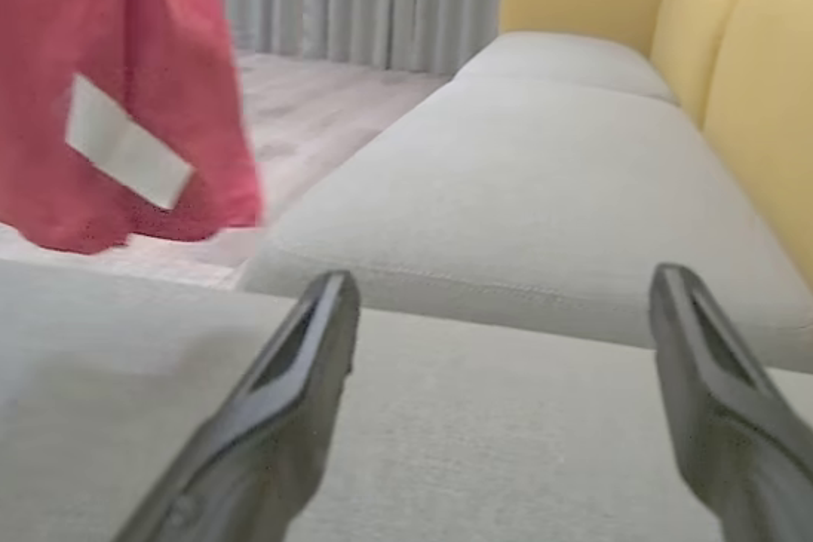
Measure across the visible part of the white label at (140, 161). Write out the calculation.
Real size ≈ 6.3 cm
Edges: (71, 106), (180, 193)
Size in pixels = √((180 − 71)² + (193 − 106)²) = 139 px
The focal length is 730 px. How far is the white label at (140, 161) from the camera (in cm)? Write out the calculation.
Depth = focal length × real size / size in pixels = 730 × 6.3 / 139 = 33.1 cm
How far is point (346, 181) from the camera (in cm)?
81.7
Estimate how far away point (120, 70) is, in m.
0.342
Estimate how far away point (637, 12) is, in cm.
274.4
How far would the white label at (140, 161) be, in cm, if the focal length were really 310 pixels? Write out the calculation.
Depth = focal length × real size / size in pixels = 310 × 6.3 / 139 = 14.1 cm
